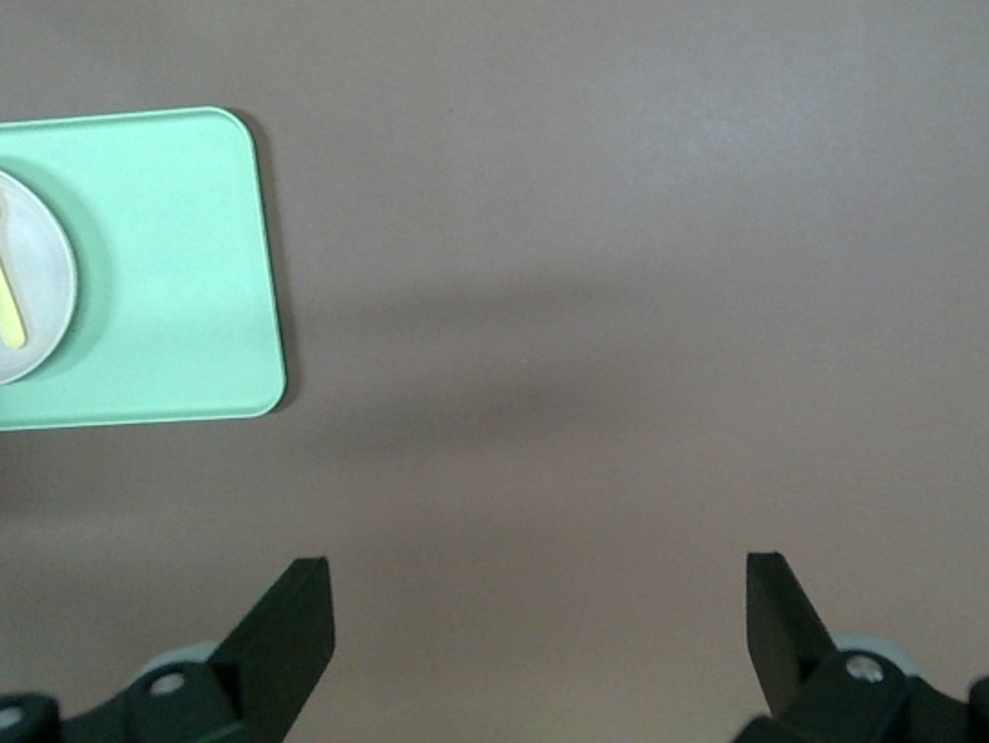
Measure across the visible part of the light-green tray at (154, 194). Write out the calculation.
True size ~ 26.6 cm
Edges: (126, 116), (142, 420)
Size in pixels = sqrt((142 - 126)**2 + (420 - 116)**2) = 304 px
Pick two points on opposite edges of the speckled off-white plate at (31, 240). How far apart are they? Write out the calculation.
True size ~ 14.8 cm
Edges: (37, 198), (37, 366)
Size in pixels = 366 - 198 = 168 px
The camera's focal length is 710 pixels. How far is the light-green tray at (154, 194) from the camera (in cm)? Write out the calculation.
Depth = focal length * true size / size in pixels = 710 * 26.6 / 304 = 62.1 cm
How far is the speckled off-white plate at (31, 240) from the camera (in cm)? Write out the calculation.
Depth = focal length * true size / size in pixels = 710 * 14.8 / 168 = 62.5 cm
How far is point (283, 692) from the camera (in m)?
0.12
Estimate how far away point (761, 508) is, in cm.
61.6
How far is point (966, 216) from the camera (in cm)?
56.6
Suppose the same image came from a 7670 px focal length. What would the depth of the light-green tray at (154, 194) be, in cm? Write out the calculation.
Depth = focal length * true size / size in pixels = 7670 * 26.6 / 304 = 671.1 cm
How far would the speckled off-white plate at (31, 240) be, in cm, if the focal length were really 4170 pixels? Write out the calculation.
Depth = focal length * true size / size in pixels = 4170 * 14.8 / 168 = 367.4 cm
